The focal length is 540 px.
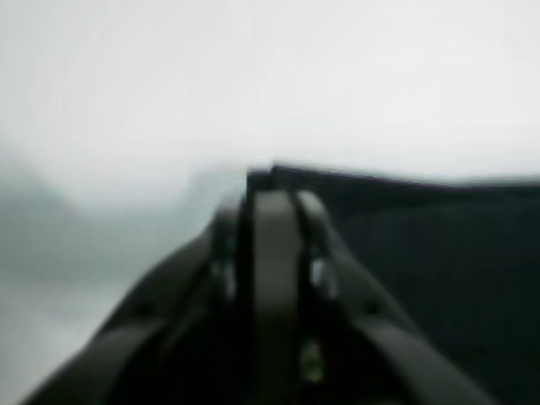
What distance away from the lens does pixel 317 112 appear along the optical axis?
220 millimetres

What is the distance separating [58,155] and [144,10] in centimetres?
7.2

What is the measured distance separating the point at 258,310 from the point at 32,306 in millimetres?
155

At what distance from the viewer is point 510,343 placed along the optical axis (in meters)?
0.180

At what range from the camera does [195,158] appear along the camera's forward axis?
22.1cm

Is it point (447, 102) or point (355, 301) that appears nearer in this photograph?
point (355, 301)

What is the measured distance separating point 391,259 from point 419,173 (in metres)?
0.042

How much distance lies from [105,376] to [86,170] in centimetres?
17.0

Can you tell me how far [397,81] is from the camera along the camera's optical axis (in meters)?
0.219

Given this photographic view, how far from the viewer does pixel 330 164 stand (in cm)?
21.3

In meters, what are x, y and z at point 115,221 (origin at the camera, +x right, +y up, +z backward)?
(-0.064, -0.008, -0.220)

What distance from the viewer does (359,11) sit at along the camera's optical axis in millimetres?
224

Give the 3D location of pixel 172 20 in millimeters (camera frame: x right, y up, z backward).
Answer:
(-41, 77, -231)

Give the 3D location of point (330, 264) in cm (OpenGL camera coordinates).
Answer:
(1.1, -1.1, -9.7)

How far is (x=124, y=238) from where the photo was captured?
21.8cm

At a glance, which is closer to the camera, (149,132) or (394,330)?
(394,330)

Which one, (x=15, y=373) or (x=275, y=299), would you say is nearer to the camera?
(x=275, y=299)

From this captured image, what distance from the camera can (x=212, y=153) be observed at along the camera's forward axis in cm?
22.1

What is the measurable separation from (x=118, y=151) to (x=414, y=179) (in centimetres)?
12.1

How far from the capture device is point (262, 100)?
222 millimetres

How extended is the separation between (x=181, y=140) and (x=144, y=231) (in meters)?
0.041
